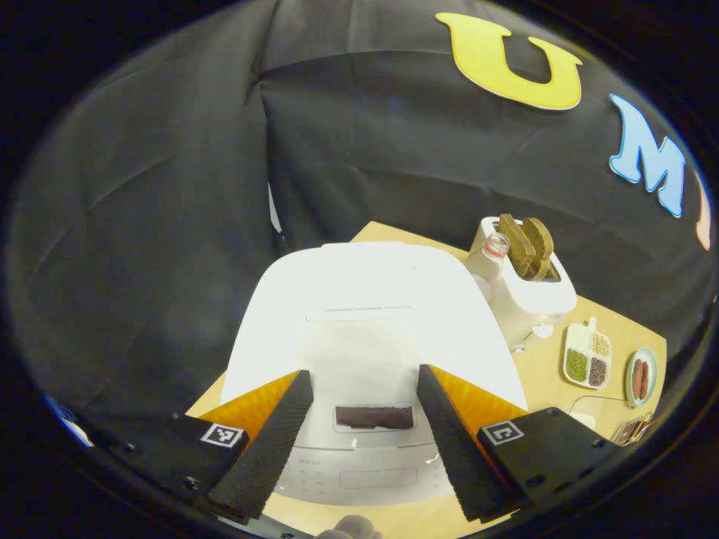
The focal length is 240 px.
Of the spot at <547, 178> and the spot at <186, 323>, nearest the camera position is the spot at <547, 178>.
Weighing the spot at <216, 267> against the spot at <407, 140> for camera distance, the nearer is the spot at <407, 140>.
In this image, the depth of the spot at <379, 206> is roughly 0.662m.
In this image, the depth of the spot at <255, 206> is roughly 0.737m.
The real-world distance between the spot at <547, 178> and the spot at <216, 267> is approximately 0.990m.
